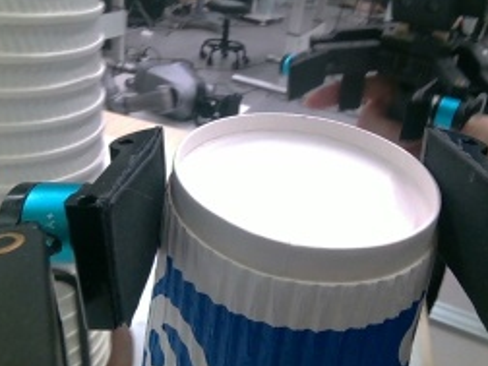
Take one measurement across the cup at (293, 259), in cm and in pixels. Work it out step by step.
Actual span ≈ 5.3 cm
Edge pixels: (163, 241), (427, 278)
Span in pixels = √((427 - 163)² + (278 - 241)²) = 267 px
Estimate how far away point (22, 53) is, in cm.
16.3
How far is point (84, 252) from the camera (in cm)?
7.2
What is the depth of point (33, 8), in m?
0.16
